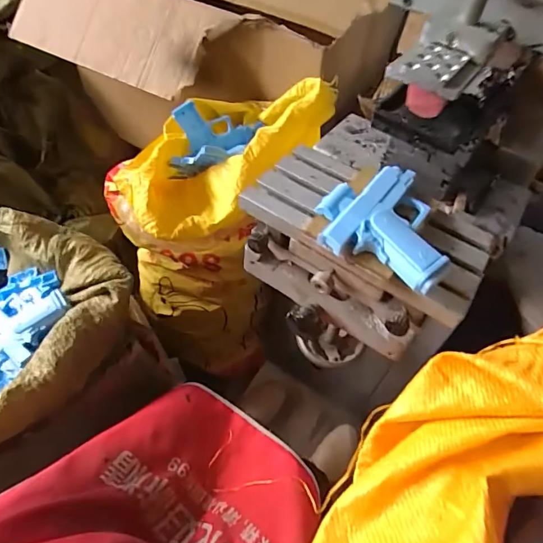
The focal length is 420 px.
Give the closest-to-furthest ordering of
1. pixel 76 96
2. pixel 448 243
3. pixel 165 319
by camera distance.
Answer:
pixel 448 243 < pixel 165 319 < pixel 76 96

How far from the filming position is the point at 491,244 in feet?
1.345

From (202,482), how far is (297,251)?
356mm

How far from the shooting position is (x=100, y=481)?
509mm

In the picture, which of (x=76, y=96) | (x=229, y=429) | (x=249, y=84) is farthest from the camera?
(x=76, y=96)

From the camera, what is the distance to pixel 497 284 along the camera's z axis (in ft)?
2.829

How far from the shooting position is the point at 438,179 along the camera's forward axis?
0.528 m

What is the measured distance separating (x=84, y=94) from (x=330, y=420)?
42.27 inches

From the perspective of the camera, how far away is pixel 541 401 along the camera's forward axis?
0.266 metres

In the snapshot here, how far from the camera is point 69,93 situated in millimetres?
1138

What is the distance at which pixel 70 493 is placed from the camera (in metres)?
0.489

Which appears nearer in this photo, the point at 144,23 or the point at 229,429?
the point at 229,429

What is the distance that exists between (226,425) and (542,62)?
653 mm

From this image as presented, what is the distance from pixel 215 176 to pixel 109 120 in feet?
2.197

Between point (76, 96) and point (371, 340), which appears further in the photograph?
point (76, 96)

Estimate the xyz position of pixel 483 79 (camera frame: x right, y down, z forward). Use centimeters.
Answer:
(23.9, -21.6, 45.6)

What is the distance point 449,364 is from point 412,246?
0.102 m

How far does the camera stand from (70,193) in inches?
45.46

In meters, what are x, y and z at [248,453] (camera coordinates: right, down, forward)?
(-0.032, 0.253, 0.591)

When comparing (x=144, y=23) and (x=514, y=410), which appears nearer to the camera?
(x=514, y=410)

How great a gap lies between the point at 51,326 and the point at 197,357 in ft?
1.450

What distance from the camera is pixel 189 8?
0.781 meters

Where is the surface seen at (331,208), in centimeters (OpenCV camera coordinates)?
(5.6, -5.9, 38.7)
